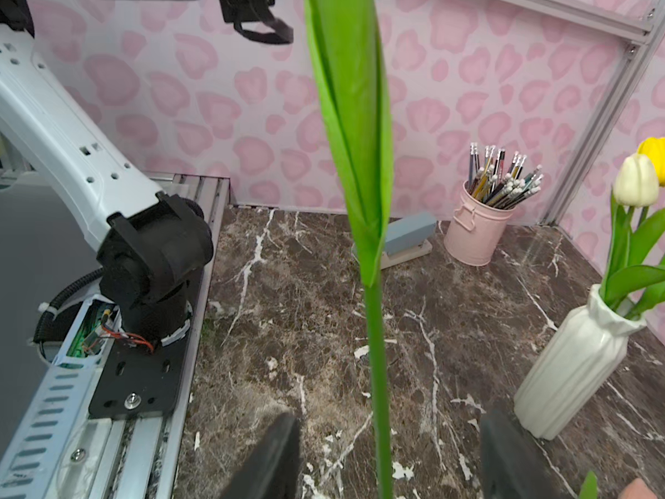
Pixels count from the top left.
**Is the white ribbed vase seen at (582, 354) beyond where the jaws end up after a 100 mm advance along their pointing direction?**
yep

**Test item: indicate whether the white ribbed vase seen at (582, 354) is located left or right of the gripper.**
right

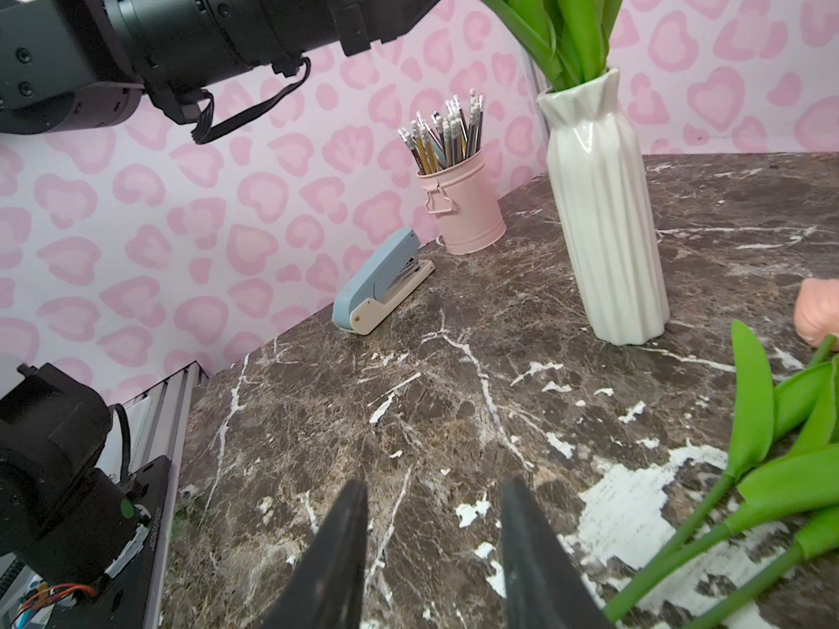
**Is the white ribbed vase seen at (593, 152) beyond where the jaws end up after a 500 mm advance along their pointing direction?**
nope

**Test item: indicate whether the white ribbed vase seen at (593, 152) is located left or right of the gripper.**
right

